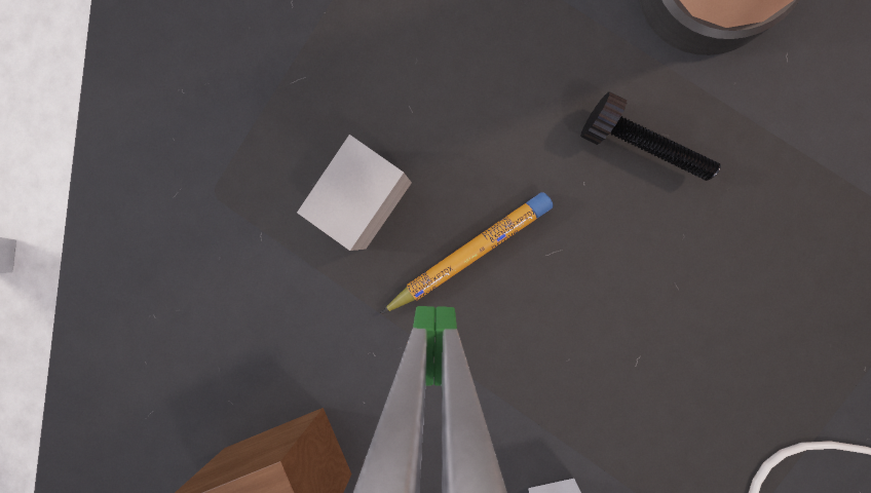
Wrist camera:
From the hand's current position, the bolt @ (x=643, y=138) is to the right.
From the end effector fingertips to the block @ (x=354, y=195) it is 11.1 cm.
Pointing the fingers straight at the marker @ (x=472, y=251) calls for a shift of 2.3 cm to the right and 0.2 cm up.
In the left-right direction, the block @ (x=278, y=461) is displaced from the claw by 8.5 cm to the left.
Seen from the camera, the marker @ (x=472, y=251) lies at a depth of 21.3 cm.
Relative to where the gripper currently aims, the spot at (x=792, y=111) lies 22.8 cm to the right and 8.9 cm up.
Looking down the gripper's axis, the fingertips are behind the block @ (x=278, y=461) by 4.1 cm.
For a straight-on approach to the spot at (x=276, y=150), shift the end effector 11.4 cm to the left and 6.6 cm up.
